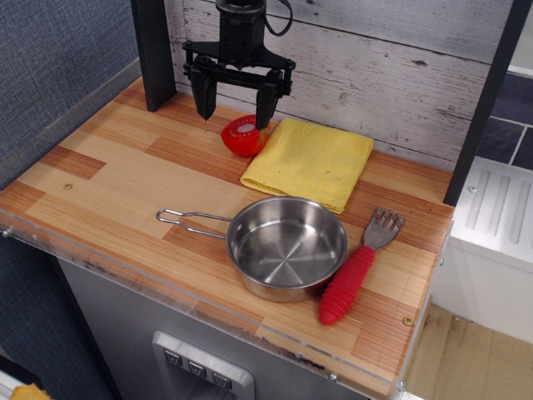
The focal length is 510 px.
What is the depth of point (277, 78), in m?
0.443
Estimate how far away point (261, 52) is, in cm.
45.0
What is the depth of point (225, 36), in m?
0.424
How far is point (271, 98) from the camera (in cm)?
44.7
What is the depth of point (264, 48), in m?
0.456
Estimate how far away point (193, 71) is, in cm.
45.0
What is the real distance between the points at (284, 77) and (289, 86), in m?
0.008
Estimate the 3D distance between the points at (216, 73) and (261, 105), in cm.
4.9
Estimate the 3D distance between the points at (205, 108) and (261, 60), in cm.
7.3
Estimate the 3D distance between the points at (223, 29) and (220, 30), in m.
0.004
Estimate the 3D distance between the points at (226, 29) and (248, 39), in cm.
2.0
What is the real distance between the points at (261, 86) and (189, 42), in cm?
7.8
